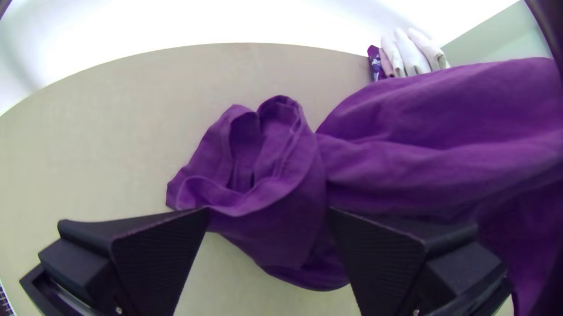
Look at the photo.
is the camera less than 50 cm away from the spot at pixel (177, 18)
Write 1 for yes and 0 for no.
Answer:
1
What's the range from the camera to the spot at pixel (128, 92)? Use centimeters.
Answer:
About 21.1 cm.
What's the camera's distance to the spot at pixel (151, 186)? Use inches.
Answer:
It's roughly 8.0 in from the lens.
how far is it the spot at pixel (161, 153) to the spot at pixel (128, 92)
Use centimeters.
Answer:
Close to 10.2 cm.
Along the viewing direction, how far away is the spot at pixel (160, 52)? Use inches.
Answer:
That's 9.4 in.
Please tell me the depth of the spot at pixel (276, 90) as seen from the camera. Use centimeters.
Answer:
I'd say 29.6 cm.
